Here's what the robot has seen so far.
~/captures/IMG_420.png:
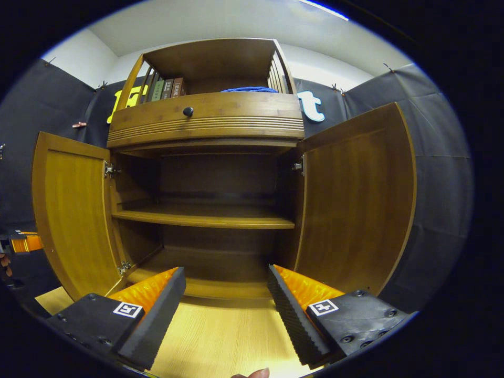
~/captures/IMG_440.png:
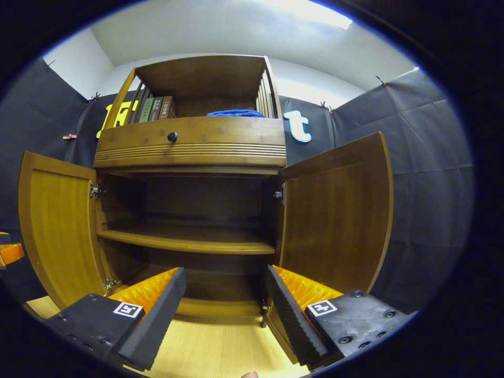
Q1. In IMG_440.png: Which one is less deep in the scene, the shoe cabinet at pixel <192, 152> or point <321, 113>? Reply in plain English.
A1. In the comparison between the shoe cabinet at pixel <192, 152> and point <321, 113>, the closer to the camera is the shoe cabinet at pixel <192, 152>.

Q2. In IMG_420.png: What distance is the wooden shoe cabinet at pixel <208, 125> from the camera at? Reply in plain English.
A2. The range from the camera to the wooden shoe cabinet at pixel <208, 125> is 0.368 m.

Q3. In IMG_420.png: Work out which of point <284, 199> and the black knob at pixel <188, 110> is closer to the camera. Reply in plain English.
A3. Depth-wise, of point <284, 199> and the black knob at pixel <188, 110>, the nearer is the black knob at pixel <188, 110>.

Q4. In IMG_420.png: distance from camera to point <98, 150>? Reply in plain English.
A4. The camera is separated from point <98, 150> by 0.292 m.

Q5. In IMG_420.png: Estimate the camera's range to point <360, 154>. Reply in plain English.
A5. In camera coordinates, point <360, 154> has a depth of 0.200 m.

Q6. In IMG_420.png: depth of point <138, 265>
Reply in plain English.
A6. The distance between the lens and point <138, 265> is 0.476 m.

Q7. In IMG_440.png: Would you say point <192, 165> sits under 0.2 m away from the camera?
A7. no

